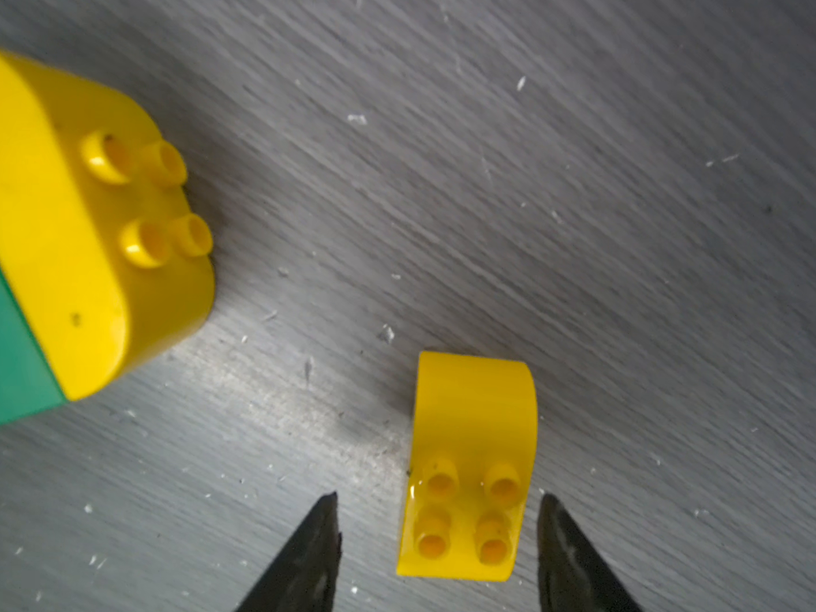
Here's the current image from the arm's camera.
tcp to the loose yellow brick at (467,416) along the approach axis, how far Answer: Approx. 1.1 centimetres.
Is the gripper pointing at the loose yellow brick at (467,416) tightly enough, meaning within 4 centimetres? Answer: Yes.
